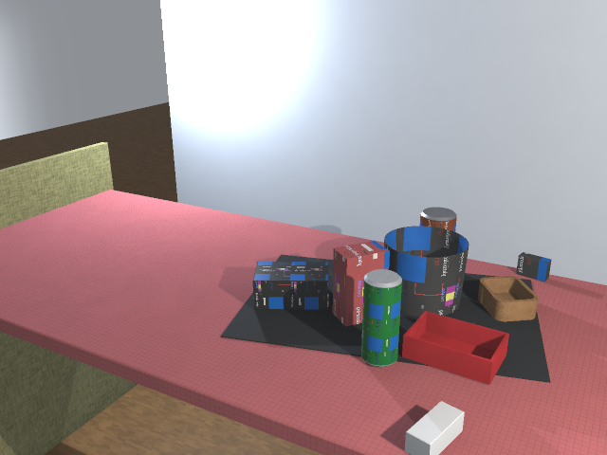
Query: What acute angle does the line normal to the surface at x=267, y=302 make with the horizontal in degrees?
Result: 0
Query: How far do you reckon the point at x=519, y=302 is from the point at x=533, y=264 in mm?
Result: 180
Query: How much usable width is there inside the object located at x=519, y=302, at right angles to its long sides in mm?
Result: 60
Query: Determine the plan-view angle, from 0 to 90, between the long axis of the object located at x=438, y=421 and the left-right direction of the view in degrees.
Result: 47
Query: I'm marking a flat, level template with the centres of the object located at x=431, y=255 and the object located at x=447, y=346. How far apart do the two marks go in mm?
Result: 180
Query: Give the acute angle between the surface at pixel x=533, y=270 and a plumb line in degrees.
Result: 0
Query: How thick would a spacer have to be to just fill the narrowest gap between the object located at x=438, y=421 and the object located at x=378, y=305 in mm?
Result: 122
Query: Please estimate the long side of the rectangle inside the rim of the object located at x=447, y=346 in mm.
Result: 122
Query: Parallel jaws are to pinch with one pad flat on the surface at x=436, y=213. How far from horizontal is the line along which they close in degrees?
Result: 88
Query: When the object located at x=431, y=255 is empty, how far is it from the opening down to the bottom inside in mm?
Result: 105
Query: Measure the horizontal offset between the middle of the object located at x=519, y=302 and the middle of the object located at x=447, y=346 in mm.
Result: 192
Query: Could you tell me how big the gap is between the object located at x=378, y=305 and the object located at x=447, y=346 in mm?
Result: 7
